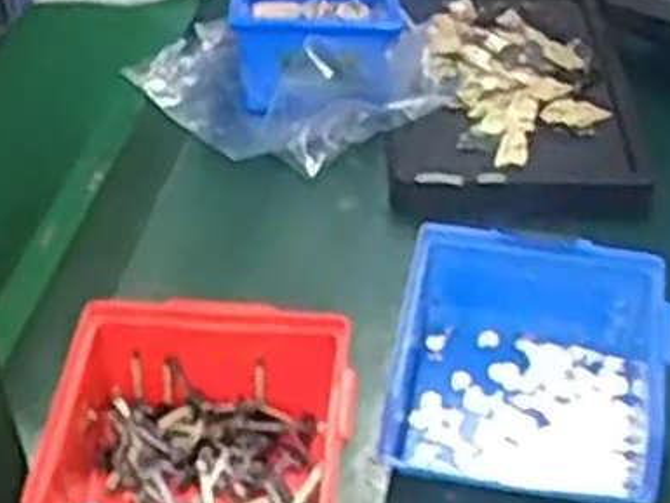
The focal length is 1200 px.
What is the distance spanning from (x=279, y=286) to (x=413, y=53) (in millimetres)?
191

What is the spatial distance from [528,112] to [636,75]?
9.8cm

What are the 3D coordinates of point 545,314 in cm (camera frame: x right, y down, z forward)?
(10.7, 3.2, 60.4)

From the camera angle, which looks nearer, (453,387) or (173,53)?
(453,387)

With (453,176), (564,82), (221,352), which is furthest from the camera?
(564,82)

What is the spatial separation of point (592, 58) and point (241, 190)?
25.5 centimetres

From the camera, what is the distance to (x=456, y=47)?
793mm

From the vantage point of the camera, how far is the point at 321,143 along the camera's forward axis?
74.0 centimetres

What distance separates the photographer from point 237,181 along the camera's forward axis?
735 millimetres

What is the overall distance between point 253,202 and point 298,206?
27 mm

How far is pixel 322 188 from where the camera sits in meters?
0.738

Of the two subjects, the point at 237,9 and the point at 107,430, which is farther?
the point at 237,9

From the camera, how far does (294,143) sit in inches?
28.99

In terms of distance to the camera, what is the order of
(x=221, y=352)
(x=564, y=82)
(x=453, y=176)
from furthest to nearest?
(x=564, y=82), (x=453, y=176), (x=221, y=352)

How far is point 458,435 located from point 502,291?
0.257 ft

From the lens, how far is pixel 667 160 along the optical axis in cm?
74.3

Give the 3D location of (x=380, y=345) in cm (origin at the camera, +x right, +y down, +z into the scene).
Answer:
(2.3, 4.7, 59.9)

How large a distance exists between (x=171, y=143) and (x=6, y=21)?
0.695 ft

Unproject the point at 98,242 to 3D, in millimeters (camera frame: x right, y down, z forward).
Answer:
(-132, -5, 677)

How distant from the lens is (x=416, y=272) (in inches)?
23.07

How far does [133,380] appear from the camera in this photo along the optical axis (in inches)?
22.62

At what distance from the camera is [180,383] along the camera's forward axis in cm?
56.9
